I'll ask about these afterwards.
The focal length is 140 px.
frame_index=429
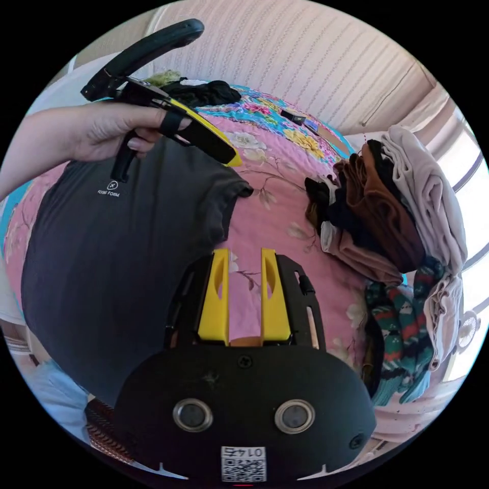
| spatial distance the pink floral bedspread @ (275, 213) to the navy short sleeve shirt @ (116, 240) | 29.9 cm |
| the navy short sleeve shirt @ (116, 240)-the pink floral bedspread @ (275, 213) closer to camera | the navy short sleeve shirt |
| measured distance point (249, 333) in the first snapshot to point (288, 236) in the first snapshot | 19.0 cm |
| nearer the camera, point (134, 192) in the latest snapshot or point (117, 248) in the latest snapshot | point (117, 248) in the latest snapshot |
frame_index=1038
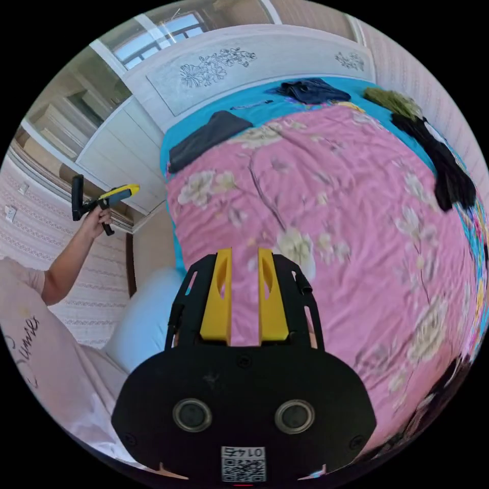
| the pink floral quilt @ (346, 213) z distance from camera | 23.1 cm |
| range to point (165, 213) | 125.8 cm |
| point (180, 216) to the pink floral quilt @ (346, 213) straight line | 39.6 cm |
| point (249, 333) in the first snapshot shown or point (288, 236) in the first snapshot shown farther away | point (288, 236) in the first snapshot shown |
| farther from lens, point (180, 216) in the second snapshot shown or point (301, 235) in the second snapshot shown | point (180, 216) in the second snapshot shown |
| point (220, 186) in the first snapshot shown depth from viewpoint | 24.8 cm |
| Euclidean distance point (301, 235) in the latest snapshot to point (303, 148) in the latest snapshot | 25.3 cm |
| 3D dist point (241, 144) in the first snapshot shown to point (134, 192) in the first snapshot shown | 30.8 cm |
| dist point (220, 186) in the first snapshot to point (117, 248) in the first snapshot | 20.8 cm |
